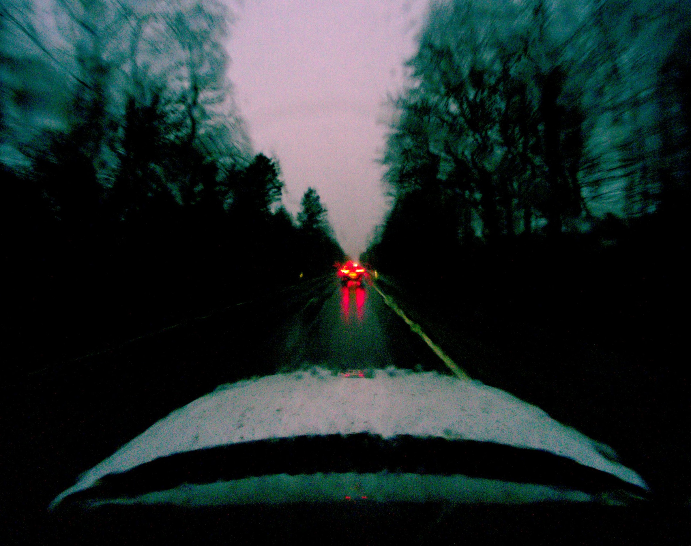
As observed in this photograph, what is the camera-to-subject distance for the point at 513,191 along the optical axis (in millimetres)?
16297

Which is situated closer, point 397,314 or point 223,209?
point 397,314

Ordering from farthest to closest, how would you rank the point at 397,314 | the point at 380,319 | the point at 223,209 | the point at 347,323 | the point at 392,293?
the point at 223,209 > the point at 392,293 > the point at 397,314 > the point at 380,319 > the point at 347,323

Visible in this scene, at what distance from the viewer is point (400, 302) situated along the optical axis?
11.6 meters

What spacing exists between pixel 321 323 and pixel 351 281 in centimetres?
1434

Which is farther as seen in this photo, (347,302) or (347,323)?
(347,302)

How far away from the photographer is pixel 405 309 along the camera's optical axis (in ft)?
31.7

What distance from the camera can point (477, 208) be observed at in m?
21.8

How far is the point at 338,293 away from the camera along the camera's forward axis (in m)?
21.8

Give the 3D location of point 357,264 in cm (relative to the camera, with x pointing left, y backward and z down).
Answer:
(-94, -2163, -63)

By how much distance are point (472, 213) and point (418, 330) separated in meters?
18.8

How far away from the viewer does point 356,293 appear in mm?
21739

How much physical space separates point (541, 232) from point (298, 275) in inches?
937

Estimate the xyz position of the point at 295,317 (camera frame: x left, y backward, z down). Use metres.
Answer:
(1.49, -8.35, 1.32)

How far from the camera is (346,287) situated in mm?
21759

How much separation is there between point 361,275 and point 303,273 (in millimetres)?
12601

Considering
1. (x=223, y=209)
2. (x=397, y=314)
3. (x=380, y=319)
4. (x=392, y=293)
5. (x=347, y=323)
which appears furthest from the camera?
(x=223, y=209)

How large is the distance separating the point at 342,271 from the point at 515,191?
12.5 m

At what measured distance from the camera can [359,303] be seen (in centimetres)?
2158

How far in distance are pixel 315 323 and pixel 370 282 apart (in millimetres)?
14537

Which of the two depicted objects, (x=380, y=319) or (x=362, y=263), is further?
(x=362, y=263)

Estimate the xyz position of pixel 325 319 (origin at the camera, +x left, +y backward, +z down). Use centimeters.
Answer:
(57, -801, 131)

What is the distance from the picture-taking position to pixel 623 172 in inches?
385
